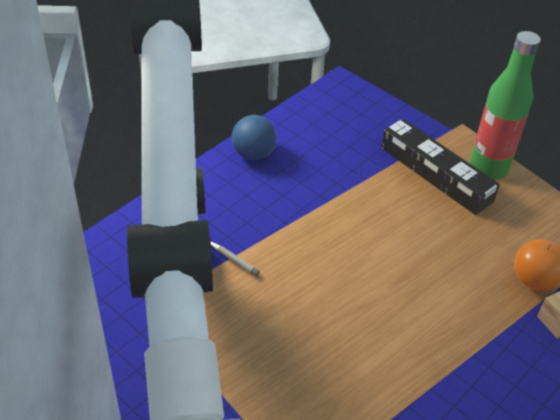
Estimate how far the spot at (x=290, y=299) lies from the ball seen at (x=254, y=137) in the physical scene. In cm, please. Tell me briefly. Somewhere around 26.0cm.
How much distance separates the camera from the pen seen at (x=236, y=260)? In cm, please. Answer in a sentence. It's 107.8cm away.
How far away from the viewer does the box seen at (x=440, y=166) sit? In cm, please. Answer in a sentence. I'd say 117.5cm.
